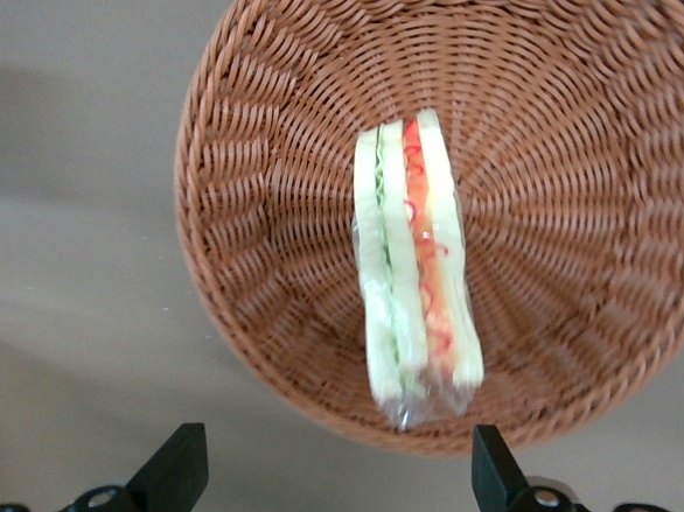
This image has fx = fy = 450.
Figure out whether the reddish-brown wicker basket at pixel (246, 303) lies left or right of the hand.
Left.
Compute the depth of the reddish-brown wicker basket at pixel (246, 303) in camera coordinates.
27.5 centimetres.
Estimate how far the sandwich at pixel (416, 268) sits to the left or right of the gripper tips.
Right by 3.0 centimetres.
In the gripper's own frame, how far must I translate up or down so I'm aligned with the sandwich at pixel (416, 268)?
Up by 5.3 centimetres.
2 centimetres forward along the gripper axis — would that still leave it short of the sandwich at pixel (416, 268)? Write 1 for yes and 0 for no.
1
